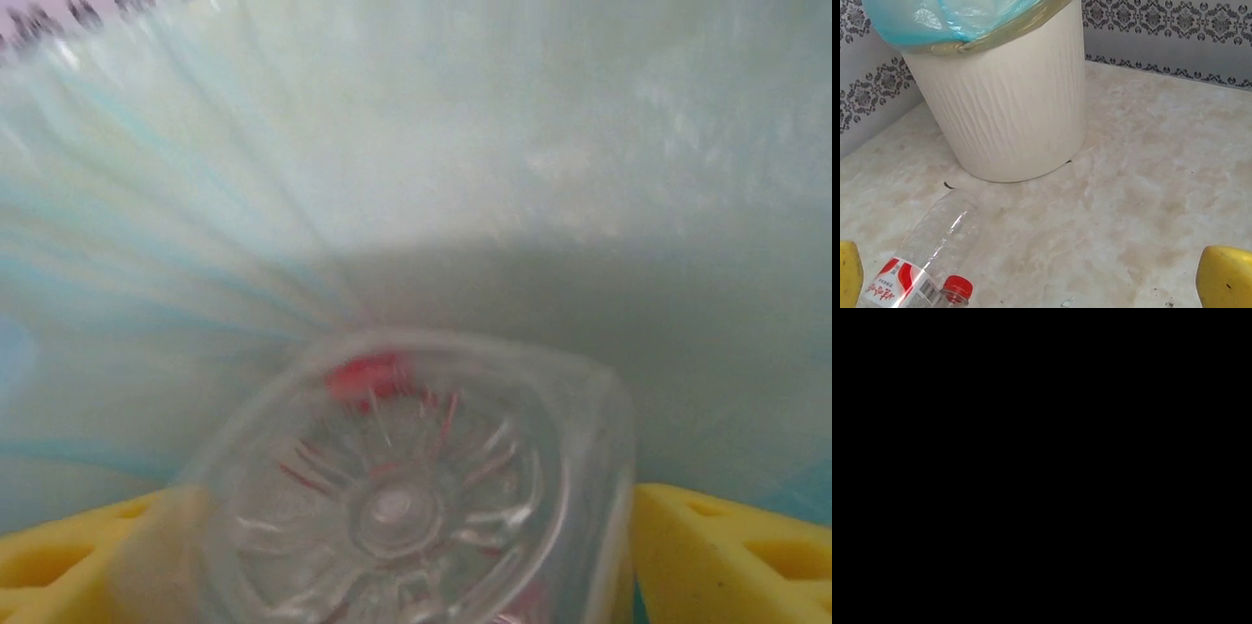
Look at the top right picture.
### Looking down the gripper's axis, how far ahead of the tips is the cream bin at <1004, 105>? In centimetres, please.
roughly 33.0 cm

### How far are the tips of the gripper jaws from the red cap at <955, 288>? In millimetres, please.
roughly 314 mm

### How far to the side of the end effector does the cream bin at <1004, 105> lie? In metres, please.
0.028 m left

